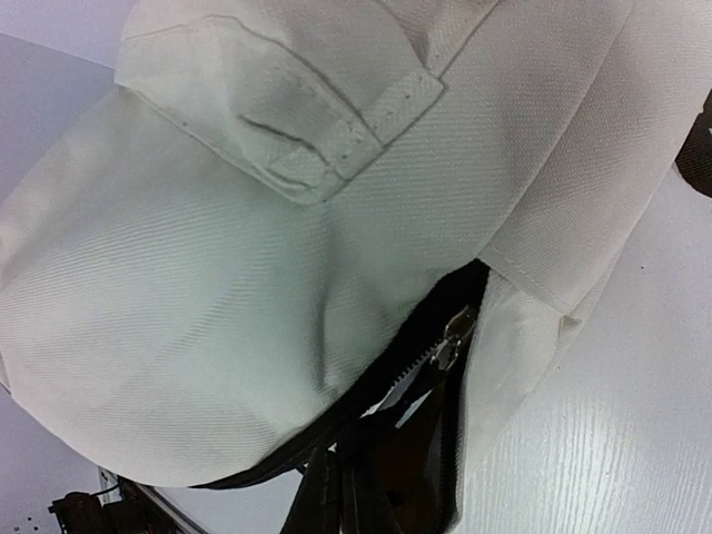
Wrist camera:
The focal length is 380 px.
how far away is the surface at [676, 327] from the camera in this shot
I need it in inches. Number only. 5.8
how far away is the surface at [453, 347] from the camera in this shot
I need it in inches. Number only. 4.3
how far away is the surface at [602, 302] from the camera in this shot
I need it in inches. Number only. 6.9
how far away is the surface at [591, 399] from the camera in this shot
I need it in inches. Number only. 6.8
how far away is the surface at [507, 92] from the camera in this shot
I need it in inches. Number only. 4.0
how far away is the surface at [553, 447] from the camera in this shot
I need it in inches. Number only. 7.1
